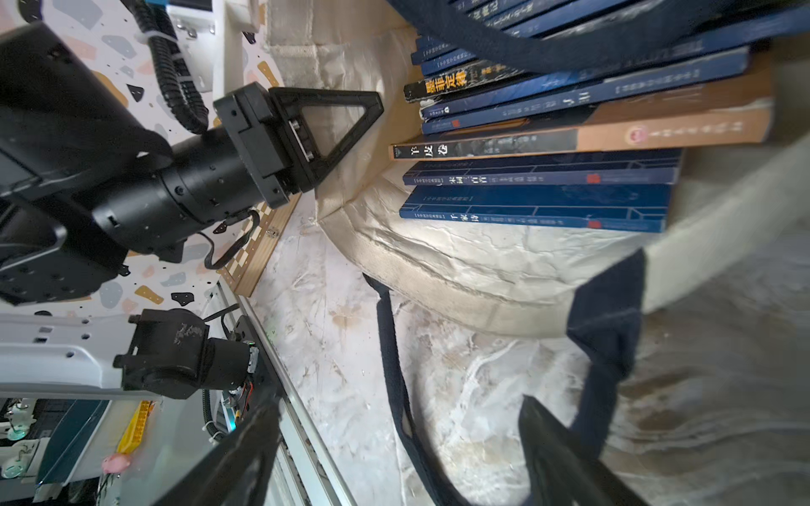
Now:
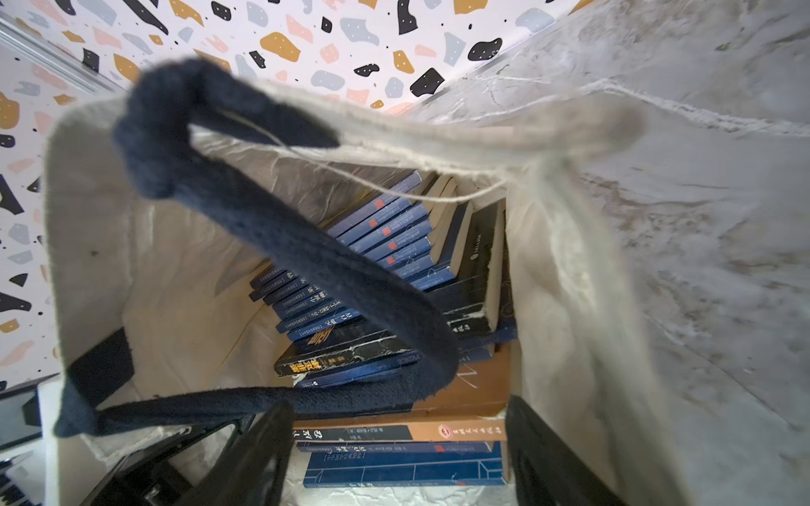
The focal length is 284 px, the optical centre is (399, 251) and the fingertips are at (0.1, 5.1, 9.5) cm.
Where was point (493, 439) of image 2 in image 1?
[711, 147]
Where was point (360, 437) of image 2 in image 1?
[499, 150]
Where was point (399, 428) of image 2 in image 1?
[562, 135]
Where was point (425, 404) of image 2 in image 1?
[615, 110]
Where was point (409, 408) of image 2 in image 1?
[589, 112]
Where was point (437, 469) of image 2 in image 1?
[566, 211]
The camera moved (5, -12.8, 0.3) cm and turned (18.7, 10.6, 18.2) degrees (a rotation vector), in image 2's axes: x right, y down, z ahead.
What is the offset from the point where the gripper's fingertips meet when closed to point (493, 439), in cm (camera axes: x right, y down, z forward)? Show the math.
In image 1: (711, 147)
Lens distortion: small
With the camera's turn undone = (711, 147) rotated by (-18.7, -10.6, -18.2) degrees = (570, 187)
Disparity in y = 187 − 439 = -252 px
Pixels from centre = 187 − 251 = -64 px
Depth = (focal length × move down − pixels from centre × move ahead) / disparity = (284 × (-12.8) − (-64) × 0.3) / (-252) = (-3635.2 − (-19.2)) / (-252) = -3616 / (-252) = 14.3 cm
Right of the camera ≈ 4.8 cm
Down from the camera ≈ 8.8 cm
From the fingertips = (right, down, depth) − fingertips = (4.8, 8.8, 14.3) − (0.1, 5.1, 9.5) = (4.7, 3.7, 4.8) cm
Between the fingers? no
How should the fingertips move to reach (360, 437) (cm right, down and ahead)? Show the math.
In image 1: (499, 150)
Lens distortion: small, but non-square pixels can throw off triangulation
Estimated depth ≈ 19.7 cm
Right of the camera ≈ -2.7 cm
Down from the camera ≈ 12.1 cm
From the fingertips = (right, down, depth) − fingertips = (-2.7, 12.1, 19.7) − (0.1, 5.1, 9.5) = (-2.8, 7.0, 10.2) cm
Between the fingers? no
